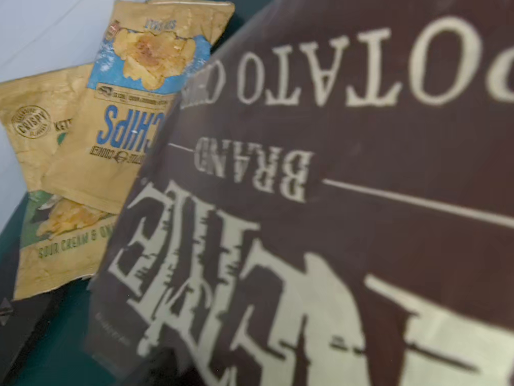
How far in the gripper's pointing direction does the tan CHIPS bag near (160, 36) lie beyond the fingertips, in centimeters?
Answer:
Measured along the approach axis, the fingertips are short of the tan CHIPS bag near (160, 36) by 40.1 cm.
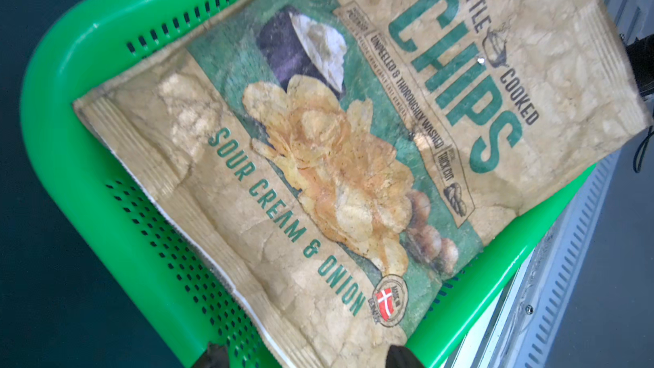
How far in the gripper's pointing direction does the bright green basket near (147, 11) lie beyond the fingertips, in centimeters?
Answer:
Measured along the approach axis, the fingertips are short of the bright green basket near (147, 11) by 11.1 cm.
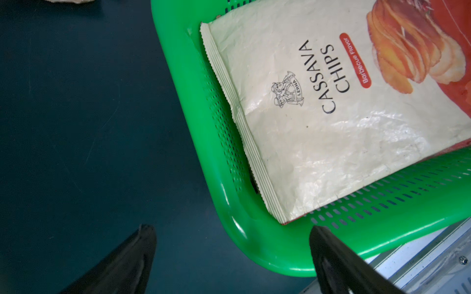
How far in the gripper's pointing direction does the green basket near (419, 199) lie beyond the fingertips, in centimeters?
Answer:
Measured along the approach axis, the fingertips are short of the green basket near (419, 199) by 3.3 cm.
